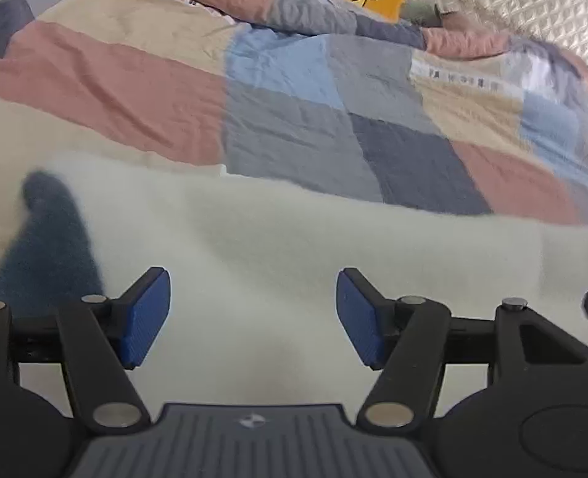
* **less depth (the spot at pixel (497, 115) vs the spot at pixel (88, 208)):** The spot at pixel (88, 208).
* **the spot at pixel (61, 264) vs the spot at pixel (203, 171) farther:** The spot at pixel (203, 171).
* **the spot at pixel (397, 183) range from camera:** 50 cm.
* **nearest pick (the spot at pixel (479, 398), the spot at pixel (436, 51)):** The spot at pixel (479, 398).
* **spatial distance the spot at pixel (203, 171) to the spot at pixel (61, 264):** 21 cm.
